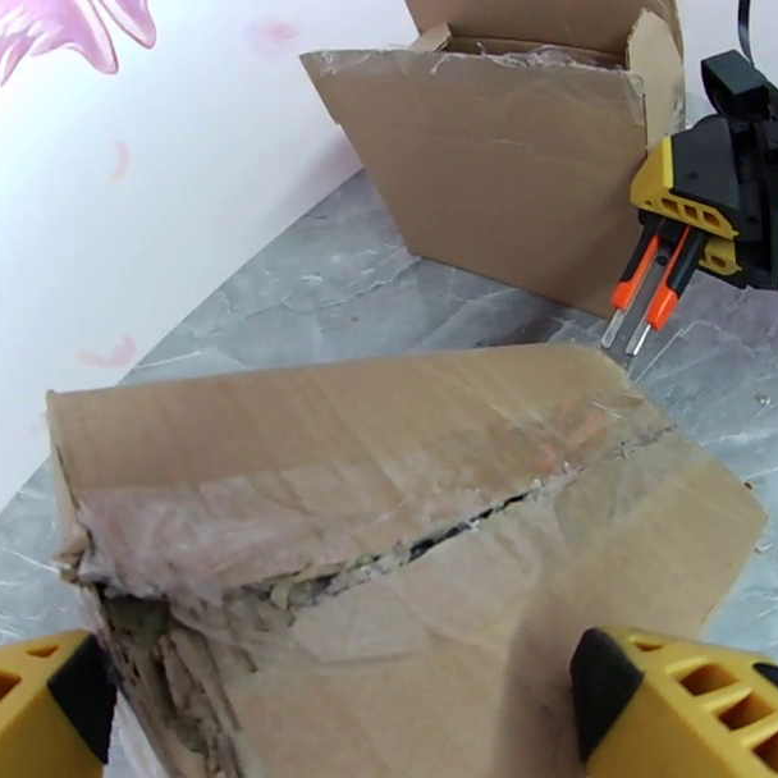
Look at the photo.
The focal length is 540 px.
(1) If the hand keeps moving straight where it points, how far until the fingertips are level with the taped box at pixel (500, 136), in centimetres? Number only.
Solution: 26.1
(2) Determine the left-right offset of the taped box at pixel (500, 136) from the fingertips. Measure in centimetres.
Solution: right 8.9
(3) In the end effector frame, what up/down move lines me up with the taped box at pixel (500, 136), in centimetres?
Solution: up 9.3
